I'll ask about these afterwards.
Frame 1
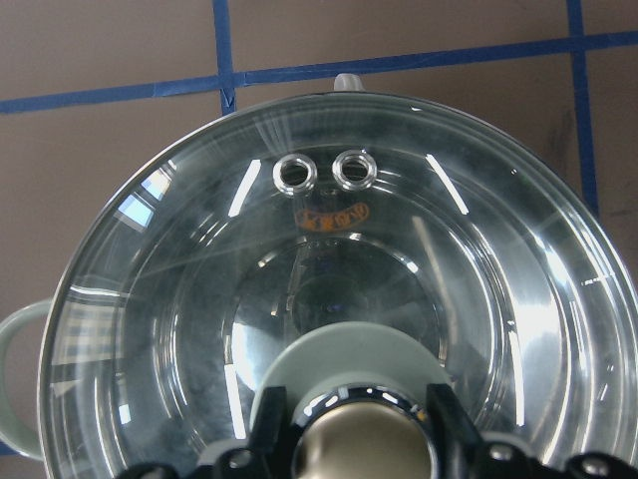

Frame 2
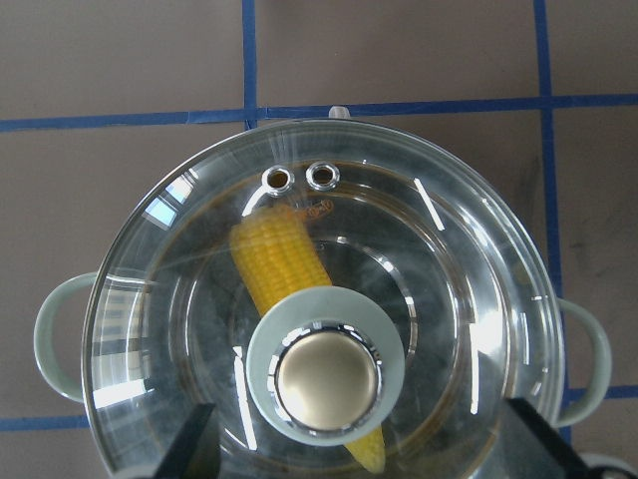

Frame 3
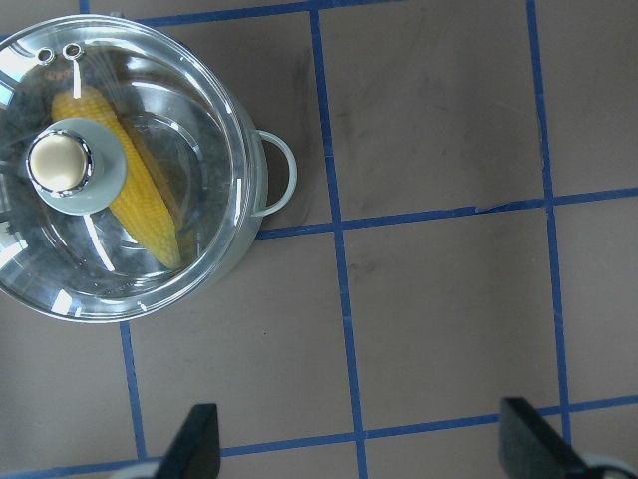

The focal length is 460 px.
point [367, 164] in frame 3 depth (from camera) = 501 millimeters.
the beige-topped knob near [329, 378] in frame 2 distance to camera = 166 millimeters.
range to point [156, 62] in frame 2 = 368 millimeters.
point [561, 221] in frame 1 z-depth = 184 millimeters.
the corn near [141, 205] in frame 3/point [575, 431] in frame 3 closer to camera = The corn near [141, 205] in frame 3.
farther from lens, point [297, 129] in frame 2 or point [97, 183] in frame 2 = Point [97, 183] in frame 2.
